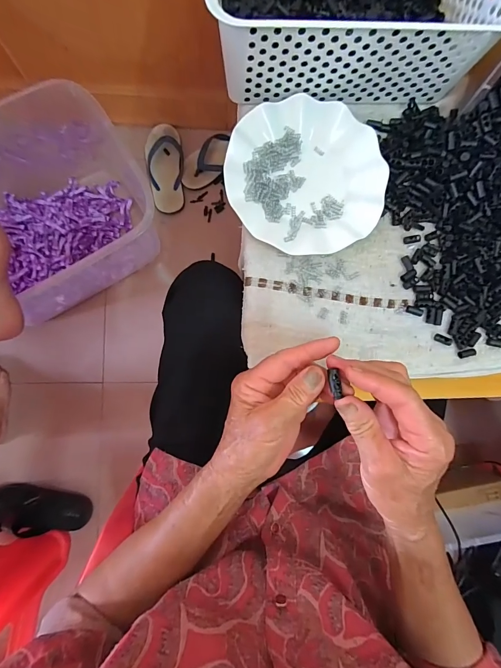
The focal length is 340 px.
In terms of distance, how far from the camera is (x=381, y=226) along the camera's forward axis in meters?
0.41

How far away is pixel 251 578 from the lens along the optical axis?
12.34 inches

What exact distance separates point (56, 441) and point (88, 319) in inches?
12.24

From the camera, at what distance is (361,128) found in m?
0.40

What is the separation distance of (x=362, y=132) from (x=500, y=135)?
14.5 centimetres

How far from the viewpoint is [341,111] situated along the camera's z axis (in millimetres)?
395

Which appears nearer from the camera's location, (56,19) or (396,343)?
(396,343)

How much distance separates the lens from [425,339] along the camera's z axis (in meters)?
0.40

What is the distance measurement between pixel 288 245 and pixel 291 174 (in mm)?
92

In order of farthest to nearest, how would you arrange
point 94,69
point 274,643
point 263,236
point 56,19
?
1. point 94,69
2. point 56,19
3. point 263,236
4. point 274,643

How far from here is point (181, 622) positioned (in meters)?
0.25

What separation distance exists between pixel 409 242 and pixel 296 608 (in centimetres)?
39.9

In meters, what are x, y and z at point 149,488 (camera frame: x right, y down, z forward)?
(-0.125, 0.190, 0.413)

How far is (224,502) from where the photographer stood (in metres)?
0.29

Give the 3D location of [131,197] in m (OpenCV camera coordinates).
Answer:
(-0.309, -0.353, 0.869)

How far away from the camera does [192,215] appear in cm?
88.0

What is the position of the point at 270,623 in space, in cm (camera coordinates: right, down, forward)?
(1.7, 24.8, 28.8)

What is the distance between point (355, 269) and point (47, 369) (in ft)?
2.51

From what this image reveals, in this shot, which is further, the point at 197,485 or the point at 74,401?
the point at 74,401

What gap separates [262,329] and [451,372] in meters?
0.23

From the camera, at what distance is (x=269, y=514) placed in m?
0.37

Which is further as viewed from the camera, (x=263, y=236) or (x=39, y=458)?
(x=39, y=458)

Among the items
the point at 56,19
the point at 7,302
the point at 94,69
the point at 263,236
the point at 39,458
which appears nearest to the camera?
the point at 263,236
